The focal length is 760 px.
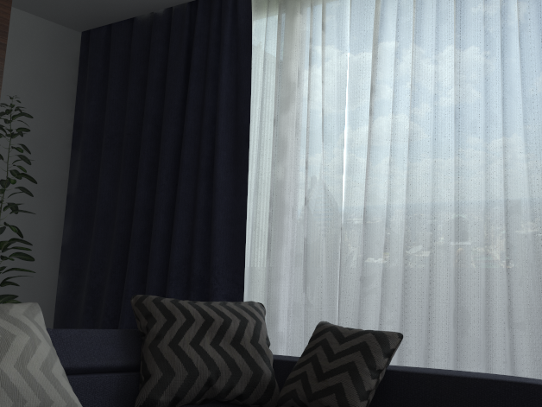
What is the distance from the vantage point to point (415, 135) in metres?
3.65

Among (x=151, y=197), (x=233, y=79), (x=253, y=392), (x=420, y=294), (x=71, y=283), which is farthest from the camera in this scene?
(x=71, y=283)

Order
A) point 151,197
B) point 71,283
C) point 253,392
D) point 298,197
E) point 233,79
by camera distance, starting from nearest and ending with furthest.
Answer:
point 253,392 → point 298,197 → point 233,79 → point 151,197 → point 71,283

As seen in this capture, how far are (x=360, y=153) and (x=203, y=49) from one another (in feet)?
4.36

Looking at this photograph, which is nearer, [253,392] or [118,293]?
[253,392]

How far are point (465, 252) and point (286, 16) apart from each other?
1748 millimetres

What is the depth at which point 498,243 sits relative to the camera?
3370mm

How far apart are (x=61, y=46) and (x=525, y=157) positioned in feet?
11.0

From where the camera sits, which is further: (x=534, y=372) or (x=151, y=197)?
(x=151, y=197)

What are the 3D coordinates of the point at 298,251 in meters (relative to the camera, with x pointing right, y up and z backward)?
(0.15, -0.26, -4.06)

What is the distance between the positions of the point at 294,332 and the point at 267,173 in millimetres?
903

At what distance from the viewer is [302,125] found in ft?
13.6

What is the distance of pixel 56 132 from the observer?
5.22m

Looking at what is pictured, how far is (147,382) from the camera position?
2.95m

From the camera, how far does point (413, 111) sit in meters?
3.67

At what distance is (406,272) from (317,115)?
1.03 metres

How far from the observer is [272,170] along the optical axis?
418 cm

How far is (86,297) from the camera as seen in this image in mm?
4940

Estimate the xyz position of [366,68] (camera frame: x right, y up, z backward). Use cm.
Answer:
(50, 71, -395)

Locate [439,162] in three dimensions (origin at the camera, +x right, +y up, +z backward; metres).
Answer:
(0.81, 0.20, -3.59)

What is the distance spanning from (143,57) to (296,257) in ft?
5.94

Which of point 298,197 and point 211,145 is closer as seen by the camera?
point 298,197

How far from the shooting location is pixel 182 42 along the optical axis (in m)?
4.71
